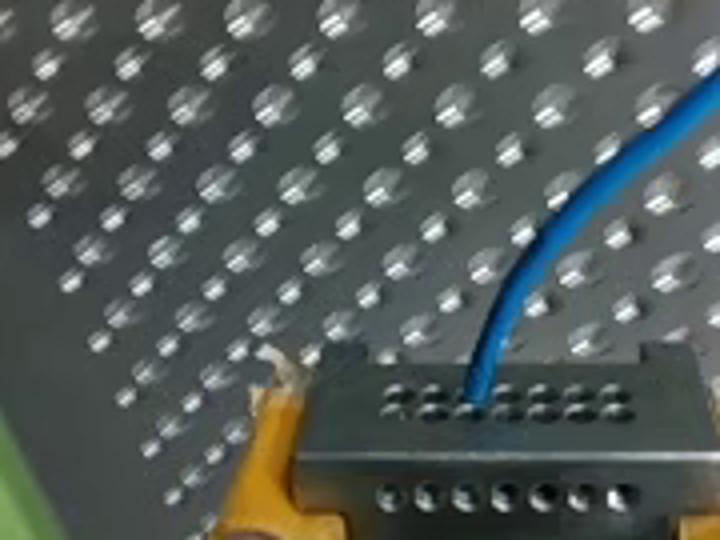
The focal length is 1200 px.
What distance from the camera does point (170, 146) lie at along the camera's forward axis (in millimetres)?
275

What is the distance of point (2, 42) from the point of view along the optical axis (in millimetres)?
266

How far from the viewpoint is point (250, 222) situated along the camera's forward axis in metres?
0.276

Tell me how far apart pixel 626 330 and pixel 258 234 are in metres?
0.086

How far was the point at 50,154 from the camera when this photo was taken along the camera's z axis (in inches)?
11.19

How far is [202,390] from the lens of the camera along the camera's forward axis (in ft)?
1.060

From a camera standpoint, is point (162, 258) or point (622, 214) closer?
point (622, 214)

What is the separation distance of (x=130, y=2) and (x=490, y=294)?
0.318ft

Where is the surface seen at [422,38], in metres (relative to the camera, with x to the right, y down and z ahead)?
(0.012, -0.044, 0.229)

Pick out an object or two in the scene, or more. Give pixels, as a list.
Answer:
- cable (682, 118)

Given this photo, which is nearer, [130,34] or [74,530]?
[130,34]

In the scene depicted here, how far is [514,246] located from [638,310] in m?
0.031

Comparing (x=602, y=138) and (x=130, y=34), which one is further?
(x=130, y=34)

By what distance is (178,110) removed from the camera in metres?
0.263

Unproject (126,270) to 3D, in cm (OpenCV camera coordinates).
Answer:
(-5.7, 0.0, 30.1)

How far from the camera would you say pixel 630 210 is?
23.8 centimetres

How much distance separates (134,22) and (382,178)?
5.9cm

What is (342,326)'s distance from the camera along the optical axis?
11.49 inches
